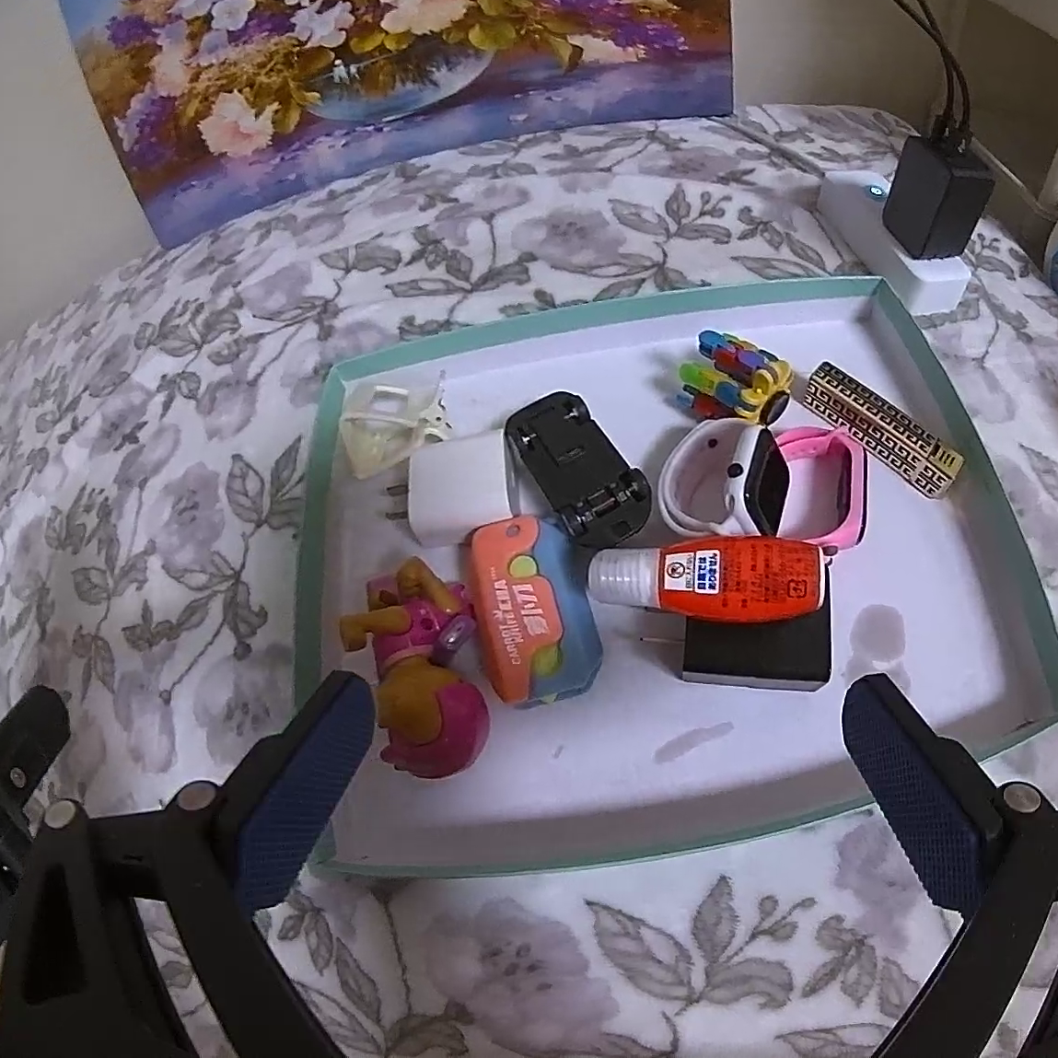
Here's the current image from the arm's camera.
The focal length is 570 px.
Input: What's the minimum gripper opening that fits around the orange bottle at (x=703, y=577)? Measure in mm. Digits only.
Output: 26
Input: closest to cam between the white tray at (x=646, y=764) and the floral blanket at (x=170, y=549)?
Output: white tray
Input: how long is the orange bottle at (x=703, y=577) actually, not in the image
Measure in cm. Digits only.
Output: 7.6
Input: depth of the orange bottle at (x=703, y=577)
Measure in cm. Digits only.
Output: 17.2
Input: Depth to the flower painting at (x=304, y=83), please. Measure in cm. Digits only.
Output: 32.9
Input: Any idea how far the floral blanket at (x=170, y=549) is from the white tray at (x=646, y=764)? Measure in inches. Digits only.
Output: 11.0
